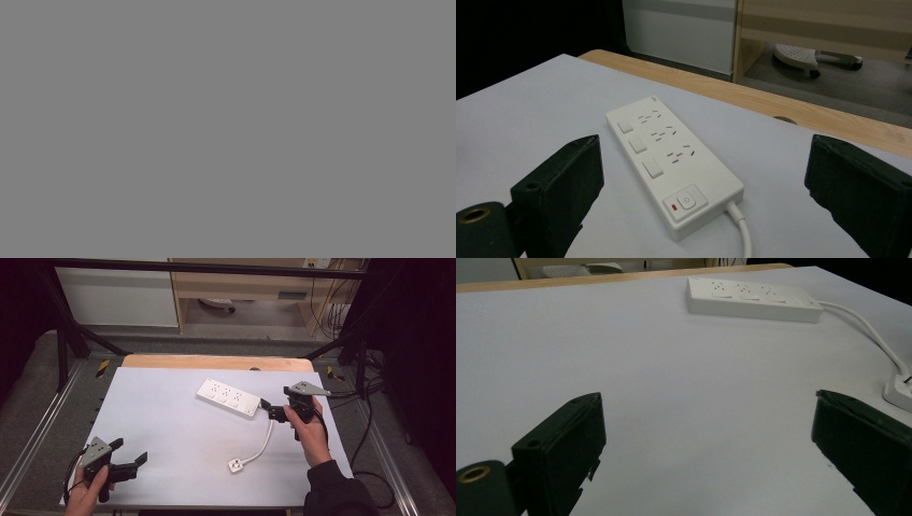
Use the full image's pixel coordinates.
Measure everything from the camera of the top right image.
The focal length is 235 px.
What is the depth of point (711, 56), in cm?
157.5
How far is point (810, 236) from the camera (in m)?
0.220
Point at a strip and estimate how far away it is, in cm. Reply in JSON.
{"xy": [671, 161], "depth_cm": 26.9}
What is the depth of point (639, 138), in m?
0.303
